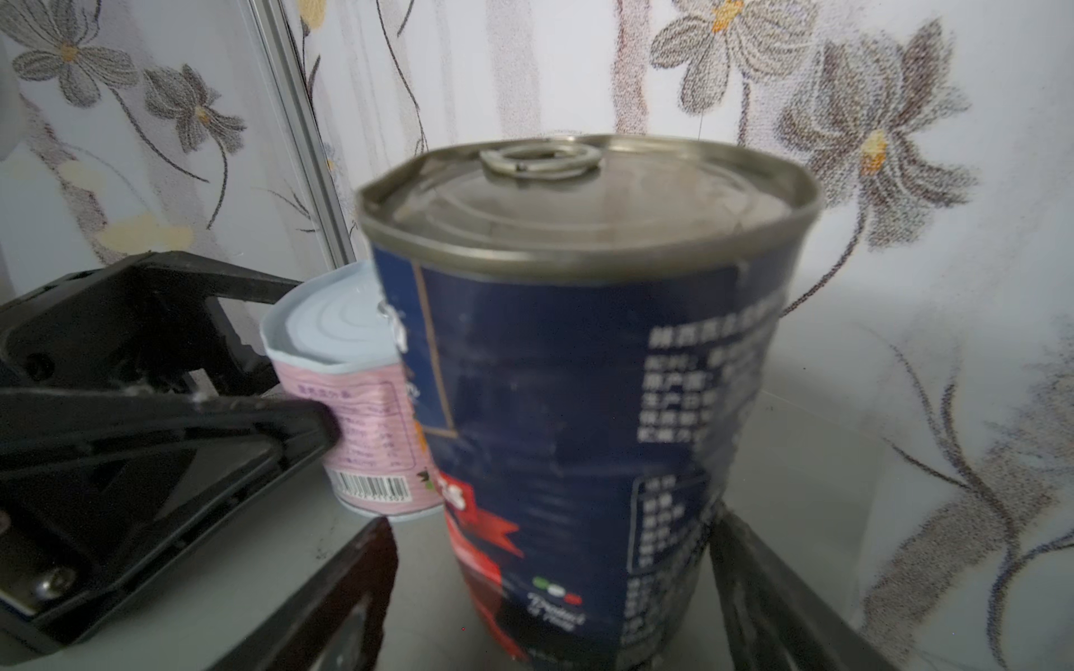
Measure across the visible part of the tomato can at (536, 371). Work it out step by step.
True size ≈ 5.5 cm
Opposite edges: (394, 324), (736, 439)
Size in the image = √((736 − 394)² + (439 − 324)²) = 361 px
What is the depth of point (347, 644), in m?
0.080
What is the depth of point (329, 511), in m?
0.135
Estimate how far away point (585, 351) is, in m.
0.045
